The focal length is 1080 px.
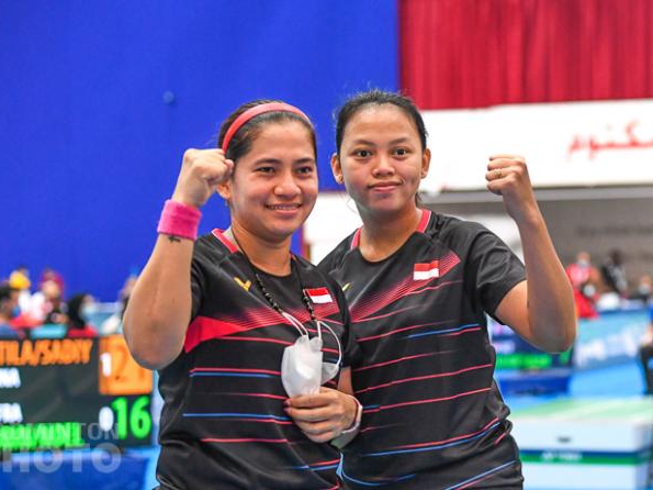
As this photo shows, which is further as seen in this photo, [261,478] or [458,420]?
[458,420]

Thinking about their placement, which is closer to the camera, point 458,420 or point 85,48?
point 458,420

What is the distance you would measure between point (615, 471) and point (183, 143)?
13840 millimetres

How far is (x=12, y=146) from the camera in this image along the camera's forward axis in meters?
21.3

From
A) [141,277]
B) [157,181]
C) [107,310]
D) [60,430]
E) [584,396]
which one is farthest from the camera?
[157,181]

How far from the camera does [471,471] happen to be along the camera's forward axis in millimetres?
2313

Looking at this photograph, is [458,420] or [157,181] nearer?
[458,420]

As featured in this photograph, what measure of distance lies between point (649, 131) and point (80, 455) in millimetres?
15475

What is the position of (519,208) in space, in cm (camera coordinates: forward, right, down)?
(213, 38, -7)

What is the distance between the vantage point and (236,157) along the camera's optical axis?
2135mm

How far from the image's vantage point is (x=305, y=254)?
16865mm

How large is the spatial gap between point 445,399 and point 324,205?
1493 cm

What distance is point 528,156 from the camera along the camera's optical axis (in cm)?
1961

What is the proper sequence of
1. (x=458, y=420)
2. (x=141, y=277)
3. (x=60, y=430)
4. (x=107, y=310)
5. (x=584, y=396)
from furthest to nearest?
(x=107, y=310) > (x=584, y=396) > (x=60, y=430) > (x=458, y=420) > (x=141, y=277)

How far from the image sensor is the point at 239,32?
19490mm

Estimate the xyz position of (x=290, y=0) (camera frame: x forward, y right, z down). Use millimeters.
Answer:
(19525, -652, -4401)

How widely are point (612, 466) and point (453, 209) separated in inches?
675

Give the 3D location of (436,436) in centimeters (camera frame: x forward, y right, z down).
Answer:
(233, 24, 41)

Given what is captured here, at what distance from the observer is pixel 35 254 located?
844 inches

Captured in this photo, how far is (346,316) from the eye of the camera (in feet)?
7.55

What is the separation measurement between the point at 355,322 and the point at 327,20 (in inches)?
691

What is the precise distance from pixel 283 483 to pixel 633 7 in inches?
788

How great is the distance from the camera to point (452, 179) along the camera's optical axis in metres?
19.9
